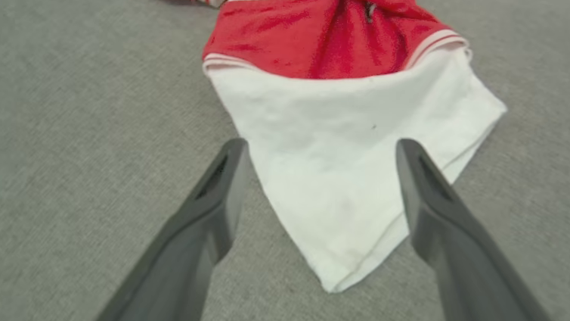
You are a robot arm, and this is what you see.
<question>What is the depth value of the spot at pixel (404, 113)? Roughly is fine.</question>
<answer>roughly 19 centimetres</answer>
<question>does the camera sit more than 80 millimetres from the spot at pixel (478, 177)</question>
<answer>yes</answer>
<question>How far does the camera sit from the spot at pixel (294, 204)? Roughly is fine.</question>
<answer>roughly 18 centimetres</answer>
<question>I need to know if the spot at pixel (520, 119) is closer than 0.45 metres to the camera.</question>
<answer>yes</answer>
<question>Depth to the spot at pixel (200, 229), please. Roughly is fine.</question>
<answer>roughly 8 centimetres</answer>
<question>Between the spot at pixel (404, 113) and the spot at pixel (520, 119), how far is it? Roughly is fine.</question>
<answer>roughly 8 centimetres</answer>
